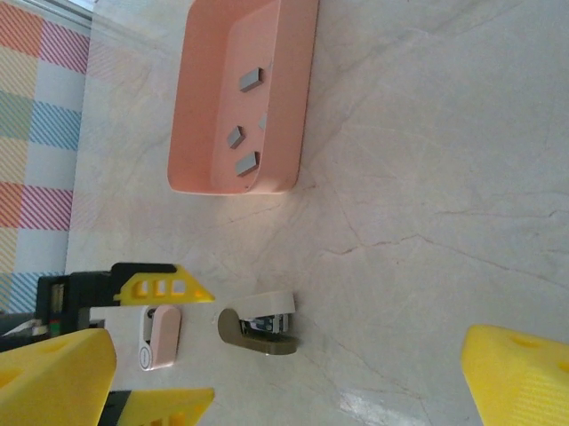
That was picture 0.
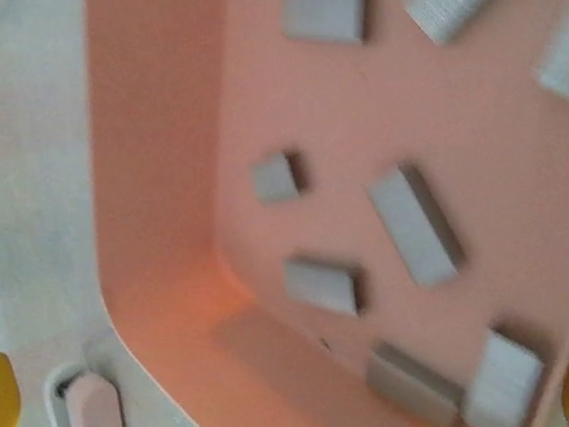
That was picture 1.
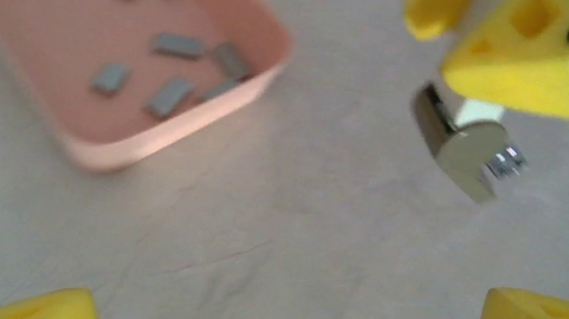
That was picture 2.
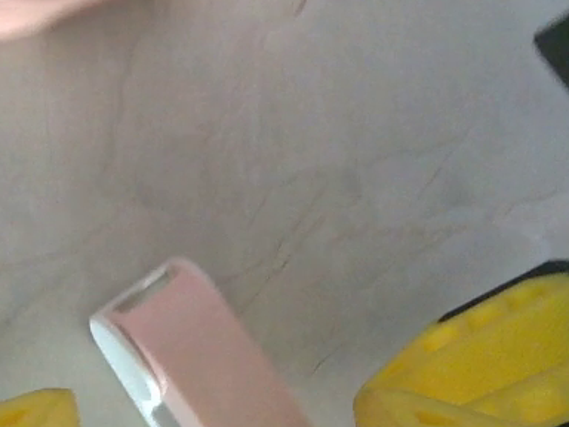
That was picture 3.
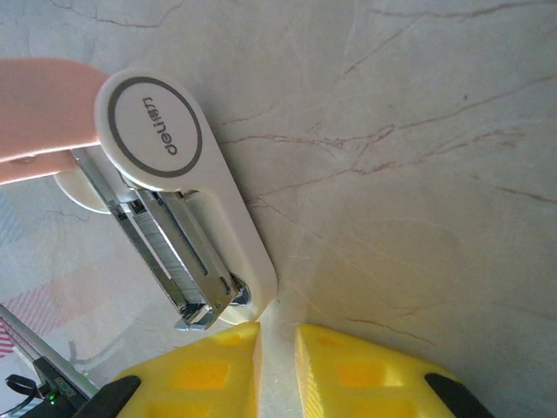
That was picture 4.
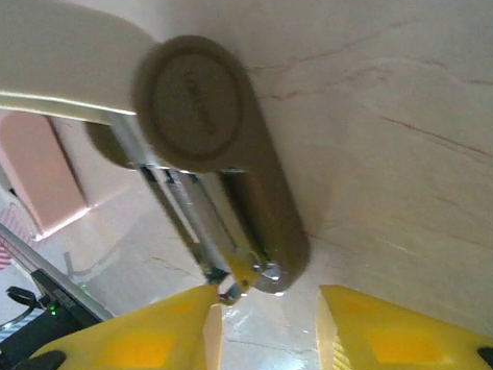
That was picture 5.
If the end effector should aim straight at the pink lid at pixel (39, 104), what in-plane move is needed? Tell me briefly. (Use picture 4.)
I'd say 43 millimetres to the left and 63 millimetres up.
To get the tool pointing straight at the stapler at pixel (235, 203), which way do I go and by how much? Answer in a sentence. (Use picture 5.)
7 millimetres to the left and 23 millimetres up should do it.
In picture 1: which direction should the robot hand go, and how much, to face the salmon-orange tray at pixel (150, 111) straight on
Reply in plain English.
40 millimetres to the left and 15 millimetres up in the gripper's frame.
